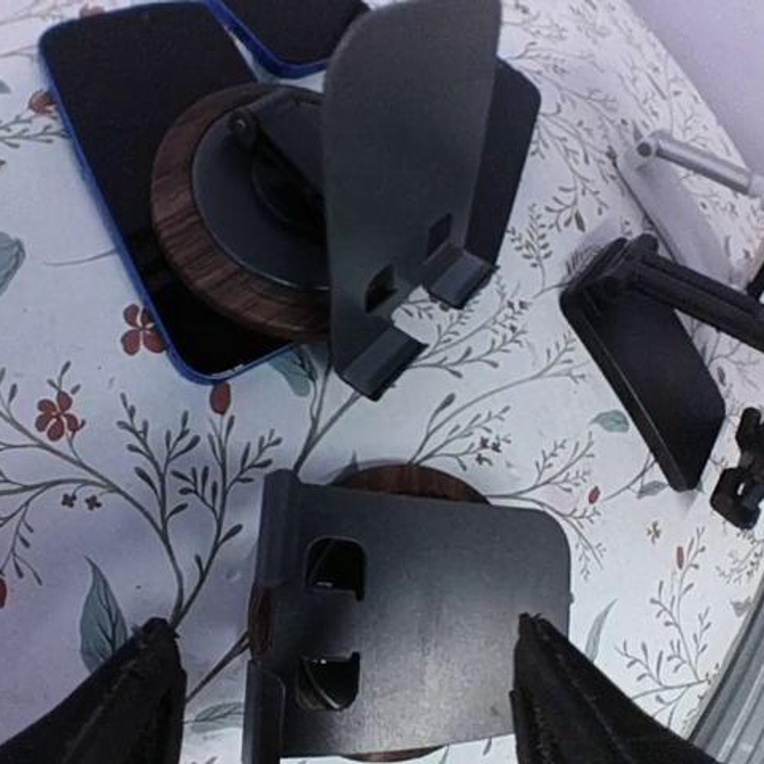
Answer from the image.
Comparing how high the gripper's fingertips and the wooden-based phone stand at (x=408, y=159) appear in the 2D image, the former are lower.
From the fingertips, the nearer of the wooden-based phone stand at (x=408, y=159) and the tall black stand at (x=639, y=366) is the wooden-based phone stand.
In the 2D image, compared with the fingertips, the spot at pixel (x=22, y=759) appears lower.
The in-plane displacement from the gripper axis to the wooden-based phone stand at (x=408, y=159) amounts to 14 mm right and 81 mm up.
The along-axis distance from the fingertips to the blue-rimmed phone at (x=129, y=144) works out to 103 mm.
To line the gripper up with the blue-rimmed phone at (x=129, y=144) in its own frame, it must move 87 mm up.
